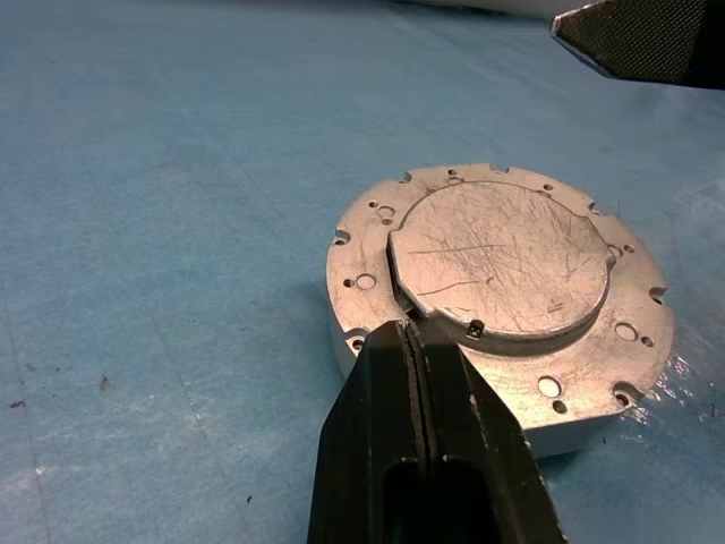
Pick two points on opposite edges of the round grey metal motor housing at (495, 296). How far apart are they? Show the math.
True span ≈ 9.5 cm
Endpoints: (337, 230), (663, 367)
Apparent span = sqrt((663 - 337)^2 + (367 - 230)^2) = 354 px
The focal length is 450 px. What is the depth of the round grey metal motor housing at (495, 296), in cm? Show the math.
Depth = focal length * true span / apparent span = 450 * 9.5 / 354 = 12.1 cm
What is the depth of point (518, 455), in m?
0.06
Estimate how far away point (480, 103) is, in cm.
35.7
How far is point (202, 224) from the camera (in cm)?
17.4
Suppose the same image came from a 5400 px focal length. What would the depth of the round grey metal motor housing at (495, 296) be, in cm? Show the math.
Depth = focal length * true span / apparent span = 5400 * 9.5 / 354 = 144.9 cm
